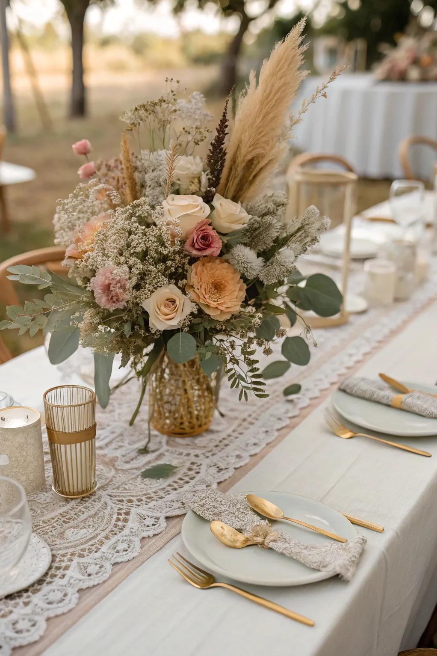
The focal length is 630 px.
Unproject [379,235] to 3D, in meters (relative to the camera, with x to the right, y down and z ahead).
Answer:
(0.53, -0.31, 2.08)

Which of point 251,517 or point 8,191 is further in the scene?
point 8,191

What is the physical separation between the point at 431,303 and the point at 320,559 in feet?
3.64

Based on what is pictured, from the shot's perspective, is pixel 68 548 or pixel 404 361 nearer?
pixel 68 548

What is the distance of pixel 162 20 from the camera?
7.63m

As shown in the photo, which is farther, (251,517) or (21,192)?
(21,192)

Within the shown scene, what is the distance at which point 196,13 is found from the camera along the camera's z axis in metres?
7.72

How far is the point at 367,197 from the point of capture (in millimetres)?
5859

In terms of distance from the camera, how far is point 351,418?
1.06 m

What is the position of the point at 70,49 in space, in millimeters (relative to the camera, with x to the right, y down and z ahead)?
(-1747, -3292, 7436)

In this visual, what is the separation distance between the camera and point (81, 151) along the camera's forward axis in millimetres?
1012

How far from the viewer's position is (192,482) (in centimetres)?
92

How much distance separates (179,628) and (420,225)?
5.03ft

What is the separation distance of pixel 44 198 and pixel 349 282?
489cm

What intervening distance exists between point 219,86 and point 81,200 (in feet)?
26.1

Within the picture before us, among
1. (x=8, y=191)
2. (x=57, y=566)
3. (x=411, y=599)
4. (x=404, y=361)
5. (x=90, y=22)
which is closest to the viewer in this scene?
(x=57, y=566)

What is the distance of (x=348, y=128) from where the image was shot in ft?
19.9

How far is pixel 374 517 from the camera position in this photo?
84 centimetres

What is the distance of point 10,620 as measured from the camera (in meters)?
0.66

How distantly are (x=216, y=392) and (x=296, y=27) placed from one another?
57 cm

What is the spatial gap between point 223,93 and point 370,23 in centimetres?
851

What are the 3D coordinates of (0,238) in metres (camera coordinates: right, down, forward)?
(-1.69, -0.69, 4.87)

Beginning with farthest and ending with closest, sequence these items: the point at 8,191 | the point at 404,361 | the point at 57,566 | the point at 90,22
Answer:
the point at 90,22, the point at 8,191, the point at 404,361, the point at 57,566
